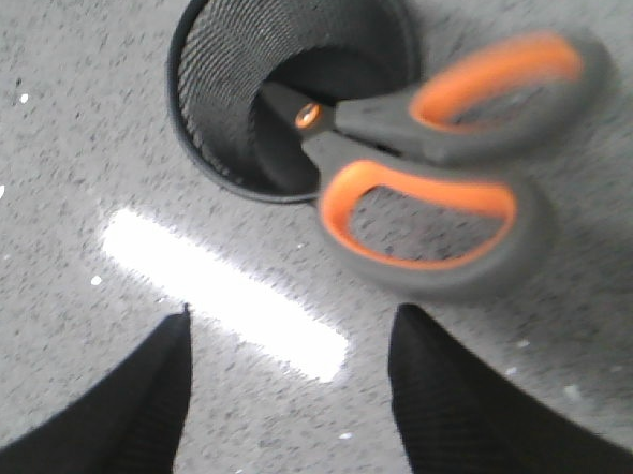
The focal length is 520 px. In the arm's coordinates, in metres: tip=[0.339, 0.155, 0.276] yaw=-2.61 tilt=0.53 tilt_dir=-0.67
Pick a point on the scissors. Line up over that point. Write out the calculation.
Scissors: pixel (430, 191)
Spot straight below the gripper: (357, 304)
Error right in the picture ≈ 0.034 m
Error up in the picture ≈ 0.042 m
Picture right, in the arm's axes = (cos(yaw), sin(yaw)) = (cos(-2.61), sin(-2.61)) = (-0.862, -0.507)
Picture up, in the arm's axes = (-sin(yaw), cos(yaw)) = (0.507, -0.862)
Move = error right × picture right + error up × picture up = 0.034 × (-0.862, -0.507) + 0.042 × (0.507, -0.862) = (-0.008, -0.053) m
Goal = tip + move = (0.339, 0.155) + (-0.008, -0.053) = (0.331, 0.102) m
Length of the move = √((-0.008)² + (-0.053)²) = 0.054 m
Lined up before the move (within 0.02 m)? 0.054 ≥ 0.02, so no
